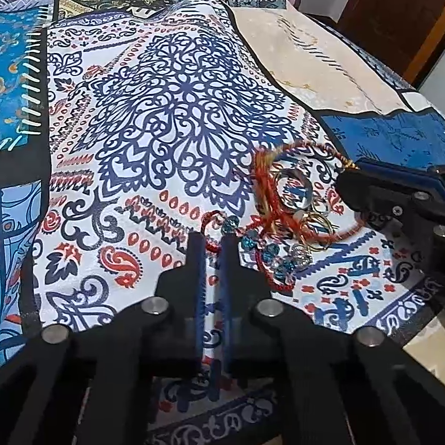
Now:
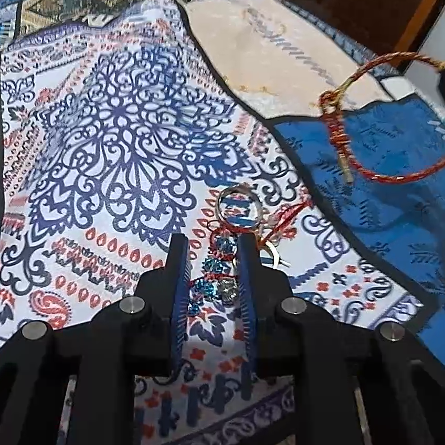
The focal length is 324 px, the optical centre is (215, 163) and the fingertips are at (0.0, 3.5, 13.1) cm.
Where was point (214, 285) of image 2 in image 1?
[284, 249]
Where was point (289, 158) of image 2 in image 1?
[335, 145]
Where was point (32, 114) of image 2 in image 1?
[82, 85]
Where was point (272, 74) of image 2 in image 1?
[310, 75]
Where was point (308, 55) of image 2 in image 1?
[339, 64]
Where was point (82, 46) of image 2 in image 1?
[131, 31]
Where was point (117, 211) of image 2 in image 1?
[189, 177]
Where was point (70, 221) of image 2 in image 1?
[145, 180]
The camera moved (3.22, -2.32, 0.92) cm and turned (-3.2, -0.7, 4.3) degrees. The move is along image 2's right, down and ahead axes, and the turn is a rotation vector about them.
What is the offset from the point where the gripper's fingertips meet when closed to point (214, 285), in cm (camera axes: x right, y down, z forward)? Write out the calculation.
Same point in image 1: (284, 249)
Lens distortion: small
With the camera's turn undone = (284, 249) rotated by (3.2, 0.7, -4.3) degrees = (293, 225)
Shift in x = 293 - 214 = 79 px
Pixels from centre = 293 - 215 = 78 px
Depth = (focal length × move right - pixels from centre × move ahead) / shift = (324 × 3.22 - 78 × 0.92) / 79 = (1043.28 - 71.76) / 79 = 971.52 / 79 = 12.3 cm
Right of the camera ≈ 0.0 cm
Down from the camera ≈ 4.9 cm
Offset = (right, down, depth) - fingertips = (0.0, 4.9, 12.3) - (0.0, 3.5, 13.1) = (0.0, 1.4, -0.8) cm
Would closing now pinch that exact spot? maybe
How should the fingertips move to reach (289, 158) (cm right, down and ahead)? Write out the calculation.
Same point in image 1: (335, 145)
Lens distortion: too large to triangulate
Depth ≈ 16.9 cm
Right of the camera = (x - centre x) × depth / focal length = (289 - 215) × 16.9 / 324 = 3.9 cm
Down from the camera = (y - centre y) × depth / focal length = (158 - 163) × 16.9 / 324 = -0.3 cm
Offset = (right, down, depth) - fingertips = (3.9, -0.3, 16.9) - (0.0, 3.5, 13.1) = (3.9, -3.8, 3.8) cm
Would closing now pinch that exact spot? no
